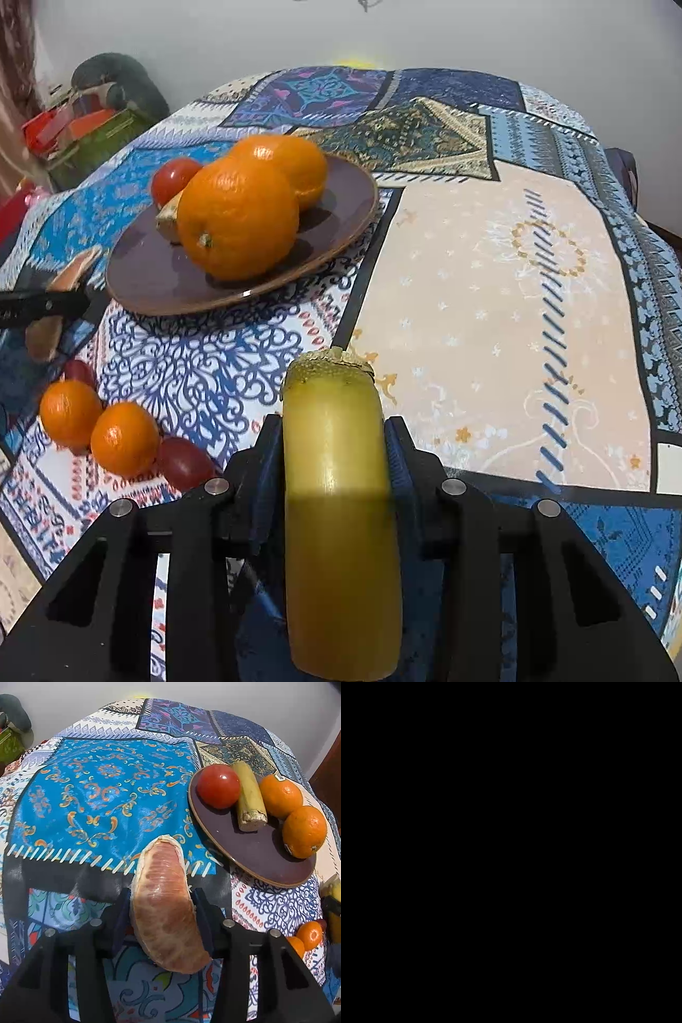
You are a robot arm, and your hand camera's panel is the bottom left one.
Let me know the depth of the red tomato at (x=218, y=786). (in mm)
about 146 millimetres
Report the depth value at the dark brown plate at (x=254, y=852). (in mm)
about 153 millimetres
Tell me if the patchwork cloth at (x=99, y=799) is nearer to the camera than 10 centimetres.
no
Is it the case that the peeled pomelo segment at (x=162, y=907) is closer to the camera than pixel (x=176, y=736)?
yes
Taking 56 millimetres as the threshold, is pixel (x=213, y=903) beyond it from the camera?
yes
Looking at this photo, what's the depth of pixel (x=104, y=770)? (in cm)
about 16.7 centimetres
